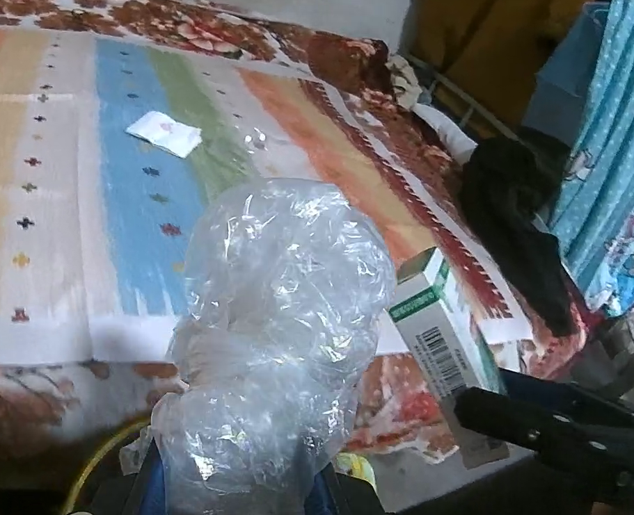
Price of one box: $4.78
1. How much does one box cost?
$4.78
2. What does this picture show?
Dark gripper jaws hold crumpled clear plastic and a green and white box in front of a surface covered with a striped mat and floral cloth.
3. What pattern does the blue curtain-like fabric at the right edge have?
Small white dots
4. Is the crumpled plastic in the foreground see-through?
Yes, it is
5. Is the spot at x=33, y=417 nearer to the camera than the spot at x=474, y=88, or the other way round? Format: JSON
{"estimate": "spot at x=33, y=417"}
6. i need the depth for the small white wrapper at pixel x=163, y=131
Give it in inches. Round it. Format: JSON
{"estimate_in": 22}
